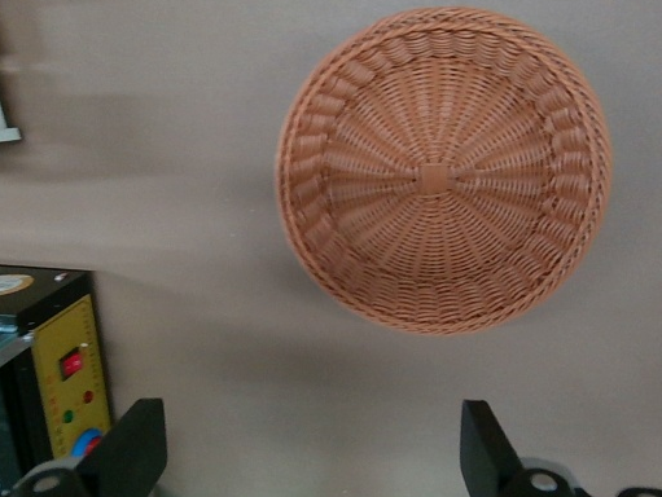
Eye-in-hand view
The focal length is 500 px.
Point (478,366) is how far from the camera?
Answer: 22 in
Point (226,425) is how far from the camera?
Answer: 25 in
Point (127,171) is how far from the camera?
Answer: 21 in
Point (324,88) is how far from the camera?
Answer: 17 in
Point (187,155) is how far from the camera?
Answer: 21 in
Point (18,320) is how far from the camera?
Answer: 19 in
